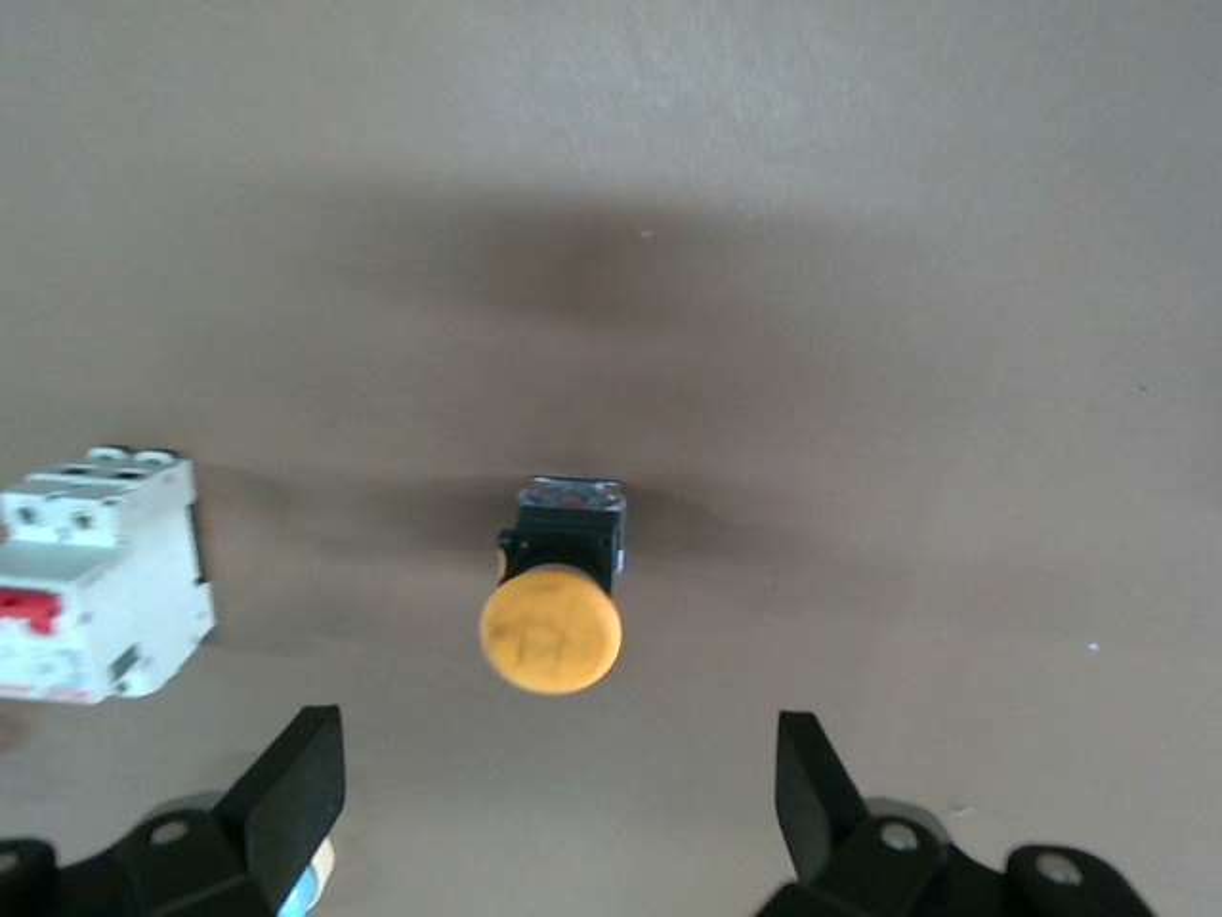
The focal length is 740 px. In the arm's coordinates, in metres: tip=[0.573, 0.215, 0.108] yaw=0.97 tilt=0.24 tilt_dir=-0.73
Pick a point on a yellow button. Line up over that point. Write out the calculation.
Yellow button: pixel (548, 625)
Where the gripper would land: (577, 638)
Error right in the image ≈ -0.007 m
Error up in the image ≈ 0.004 m
Image right, in the arm's axes = (cos(yaw), sin(yaw)) = (cos(0.97), sin(0.97)) = (0.565, 0.825)
Image up, in the arm's axes = (-sin(yaw), cos(yaw)) = (-0.825, 0.565)
Move = error right · image right + error up · image up = -0.007 · (0.565, 0.825) + 0.004 · (-0.825, 0.565) = (-0.007, -0.004) m
New position = tip + move = (0.573, 0.215) + (-0.007, -0.004) = (0.566, 0.211) m
Distance to move = √((-0.007)² + (-0.004)²) = 0.008 m
Lined up before moving (within 0.02 m)? 0.008 < 0.02, so yes
